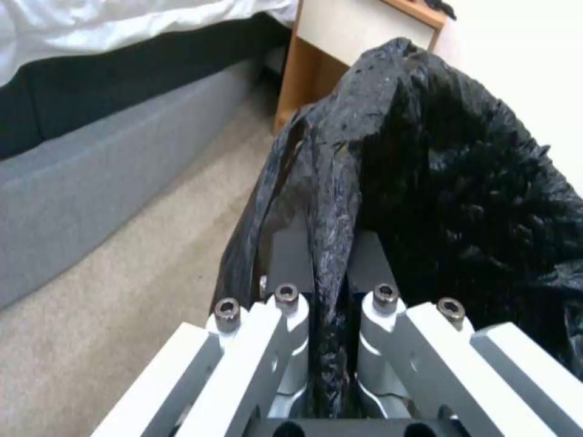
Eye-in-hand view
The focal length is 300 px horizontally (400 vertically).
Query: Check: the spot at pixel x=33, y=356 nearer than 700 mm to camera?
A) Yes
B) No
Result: A)
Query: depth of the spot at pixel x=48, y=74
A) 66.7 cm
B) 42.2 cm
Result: B)
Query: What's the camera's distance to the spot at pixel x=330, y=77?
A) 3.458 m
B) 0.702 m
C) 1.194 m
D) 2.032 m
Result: C)
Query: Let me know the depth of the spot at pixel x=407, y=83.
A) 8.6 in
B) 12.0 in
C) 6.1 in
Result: C)
